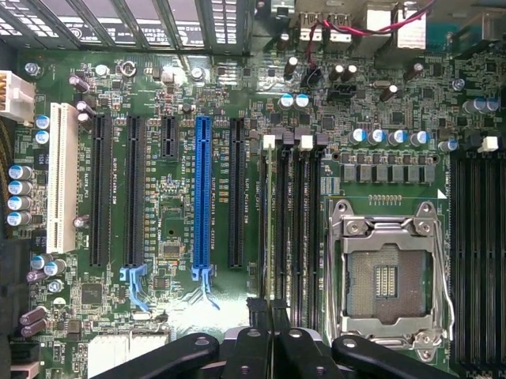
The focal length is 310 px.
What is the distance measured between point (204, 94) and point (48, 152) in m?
0.101

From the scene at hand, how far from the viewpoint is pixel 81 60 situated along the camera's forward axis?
191 millimetres

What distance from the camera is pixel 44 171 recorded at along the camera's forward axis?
0.187 m

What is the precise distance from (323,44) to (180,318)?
0.191m

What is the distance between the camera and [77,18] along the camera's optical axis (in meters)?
0.159

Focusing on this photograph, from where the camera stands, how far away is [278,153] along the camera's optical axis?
191 mm

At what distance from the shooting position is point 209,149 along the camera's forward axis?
0.186 meters

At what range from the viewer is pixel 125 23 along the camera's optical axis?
165mm

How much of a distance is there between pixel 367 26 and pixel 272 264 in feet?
0.488

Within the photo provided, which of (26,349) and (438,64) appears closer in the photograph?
(26,349)

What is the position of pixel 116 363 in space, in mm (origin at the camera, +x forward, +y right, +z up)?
(179, -79, -99)

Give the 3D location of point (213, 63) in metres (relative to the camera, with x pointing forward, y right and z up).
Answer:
(0.196, -0.024, 0.082)

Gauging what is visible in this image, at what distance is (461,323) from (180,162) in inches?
8.11

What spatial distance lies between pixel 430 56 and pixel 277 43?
103 mm

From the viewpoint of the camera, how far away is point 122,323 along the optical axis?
188 millimetres

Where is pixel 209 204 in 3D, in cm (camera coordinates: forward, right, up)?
(18.9, -2.6, -0.7)

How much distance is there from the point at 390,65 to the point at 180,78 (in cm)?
13.3

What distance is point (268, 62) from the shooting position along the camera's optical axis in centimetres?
19.8

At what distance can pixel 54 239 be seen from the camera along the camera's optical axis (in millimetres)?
174
